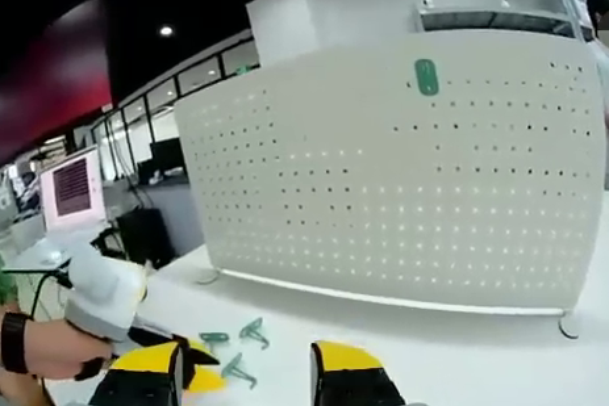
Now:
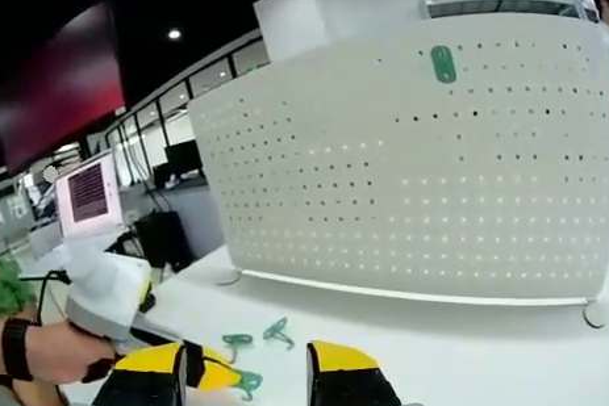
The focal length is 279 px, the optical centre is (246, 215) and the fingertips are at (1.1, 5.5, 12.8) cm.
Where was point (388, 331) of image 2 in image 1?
[364, 334]
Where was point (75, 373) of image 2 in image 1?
[69, 370]
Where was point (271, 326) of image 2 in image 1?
[247, 325]
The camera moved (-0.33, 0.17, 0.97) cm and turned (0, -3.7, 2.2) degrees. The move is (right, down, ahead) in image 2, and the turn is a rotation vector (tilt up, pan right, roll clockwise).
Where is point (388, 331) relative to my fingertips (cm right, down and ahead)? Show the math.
Same point in image 1: (364, 334)
Lens distortion: too large to triangulate
Depth by eye ≈ 30.7 cm
Right of the camera ≈ 18.6 cm
Down from the camera ≈ 15.2 cm
Offset = (right, down, depth) - fingertips = (18.6, 15.2, 30.7) - (1.1, 5.5, 12.8) = (17.5, 9.7, 17.9) cm
Is that point where the fingertips would close? no
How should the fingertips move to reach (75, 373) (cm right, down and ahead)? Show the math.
Same point in image 1: (69, 370)
Lens distortion: too large to triangulate
Depth by eye ≈ 19.9 cm
Right of the camera ≈ -16.5 cm
Down from the camera ≈ 15.3 cm
Offset = (right, down, depth) - fingertips = (-16.5, 15.3, 19.9) - (1.1, 5.5, 12.8) = (-17.6, 9.8, 7.1) cm
Is that point where the fingertips would close? no
